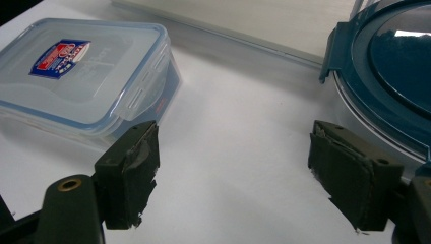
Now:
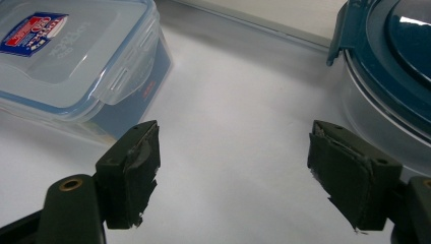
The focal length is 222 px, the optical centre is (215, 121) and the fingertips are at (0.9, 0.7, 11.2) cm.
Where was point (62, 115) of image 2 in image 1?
[87, 131]
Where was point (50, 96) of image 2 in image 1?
[76, 113]
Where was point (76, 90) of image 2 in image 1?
[99, 109]
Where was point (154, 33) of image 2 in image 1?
[165, 56]
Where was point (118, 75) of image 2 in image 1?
[135, 95]
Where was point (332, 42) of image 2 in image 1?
[323, 63]
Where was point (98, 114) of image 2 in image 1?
[117, 129]
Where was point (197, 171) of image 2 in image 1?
[202, 180]
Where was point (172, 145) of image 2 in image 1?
[181, 157]
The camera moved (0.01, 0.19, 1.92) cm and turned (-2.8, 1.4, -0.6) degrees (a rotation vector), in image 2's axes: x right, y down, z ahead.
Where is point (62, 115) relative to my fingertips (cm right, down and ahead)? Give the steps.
In image 1: (87, 131)
Lens distortion: small
Corrected for the turn = (87, 131) rotated by (2.8, -1.4, 0.6) degrees = (80, 119)
Shift in x = 80 − 62 = 18 px
Pixels from centre = 80 − 215 = -135 px
Depth = (focal length × move right − pixels from centre × move ahead) ÷ shift = (222 × 0.01 − (-135) × 1.92) ÷ 18 = (2.22 − (-259.2)) ÷ 18 = 261.42 ÷ 18 = 14.5 cm
Right of the camera = (x − centre x) × depth ÷ focal length = (62 − 215) × 14.5 ÷ 222 = -10.0 cm
Down from the camera = (y − centre y) × depth ÷ focal length = (115 − 121) × 14.5 ÷ 222 = -0.4 cm
From the fingertips = (right, down, depth) − fingertips = (-10.0, -0.4, 14.5) − (0.9, 0.7, 11.2) = (-10.9, -1.1, 3.3) cm
Between the fingers? no
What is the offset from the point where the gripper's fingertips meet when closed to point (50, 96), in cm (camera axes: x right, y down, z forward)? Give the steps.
In image 1: (76, 113)
Lens distortion: small
Corrected for the turn = (76, 113) rotated by (2.8, -1.4, 0.6) degrees = (68, 100)
Shift in x = 68 − 50 = 18 px
Pixels from centre = 68 − 215 = -147 px
Depth = (focal length × move right − pixels from centre × move ahead) ÷ shift = (222 × 0.01 − (-147) × 1.92) ÷ 18 = (2.22 − (-282.24)) ÷ 18 = 284.46 ÷ 18 = 15.8 cm
Right of the camera ≈ -11.9 cm
Down from the camera ≈ -1.9 cm
From the fingertips = (right, down, depth) − fingertips = (-11.9, -1.9, 15.8) − (0.9, 0.7, 11.2) = (-12.8, -2.6, 4.6) cm
Between the fingers? no
